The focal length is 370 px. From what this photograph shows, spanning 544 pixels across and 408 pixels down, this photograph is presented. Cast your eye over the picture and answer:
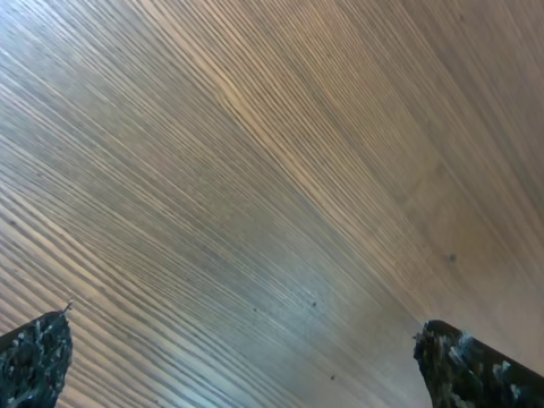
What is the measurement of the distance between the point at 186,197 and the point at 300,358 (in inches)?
6.68

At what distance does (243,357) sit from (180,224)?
4.78 inches

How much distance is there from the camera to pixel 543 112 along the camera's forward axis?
32.8 centimetres

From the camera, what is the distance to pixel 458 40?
0.278 m

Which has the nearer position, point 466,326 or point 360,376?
point 360,376

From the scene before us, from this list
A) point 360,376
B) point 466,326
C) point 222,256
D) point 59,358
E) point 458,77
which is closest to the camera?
point 59,358

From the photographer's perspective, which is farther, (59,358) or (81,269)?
(81,269)

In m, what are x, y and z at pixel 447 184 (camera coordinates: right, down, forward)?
(0.144, -0.016, 0.311)

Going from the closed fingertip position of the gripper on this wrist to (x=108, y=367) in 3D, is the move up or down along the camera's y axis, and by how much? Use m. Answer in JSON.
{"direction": "down", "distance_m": 0.080}

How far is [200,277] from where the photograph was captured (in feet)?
0.832

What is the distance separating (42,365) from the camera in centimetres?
7.9

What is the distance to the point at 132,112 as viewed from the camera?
0.690 ft

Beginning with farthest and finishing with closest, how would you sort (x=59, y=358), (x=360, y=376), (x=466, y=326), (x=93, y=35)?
(x=466, y=326) > (x=360, y=376) > (x=93, y=35) > (x=59, y=358)

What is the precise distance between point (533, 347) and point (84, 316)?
0.461 m

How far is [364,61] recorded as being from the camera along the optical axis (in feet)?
0.836

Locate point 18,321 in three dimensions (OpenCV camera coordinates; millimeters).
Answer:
(-158, 73, 218)

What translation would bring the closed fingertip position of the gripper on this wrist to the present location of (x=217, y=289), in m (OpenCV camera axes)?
(-0.033, 0.027, 0.166)

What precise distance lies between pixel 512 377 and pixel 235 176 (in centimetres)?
19.4

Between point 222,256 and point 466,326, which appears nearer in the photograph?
point 222,256

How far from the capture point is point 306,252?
0.917ft

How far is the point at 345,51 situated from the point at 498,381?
0.223 metres

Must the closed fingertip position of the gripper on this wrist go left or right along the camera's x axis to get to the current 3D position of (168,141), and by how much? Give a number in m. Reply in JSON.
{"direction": "left", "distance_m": 0.057}

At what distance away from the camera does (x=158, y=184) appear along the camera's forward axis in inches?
8.93

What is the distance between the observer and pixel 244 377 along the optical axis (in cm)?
29.1

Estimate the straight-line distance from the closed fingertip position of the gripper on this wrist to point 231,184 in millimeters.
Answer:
158

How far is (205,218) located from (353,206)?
0.371 feet

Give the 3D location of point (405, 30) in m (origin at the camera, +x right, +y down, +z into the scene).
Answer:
(0.092, -0.121, 0.260)
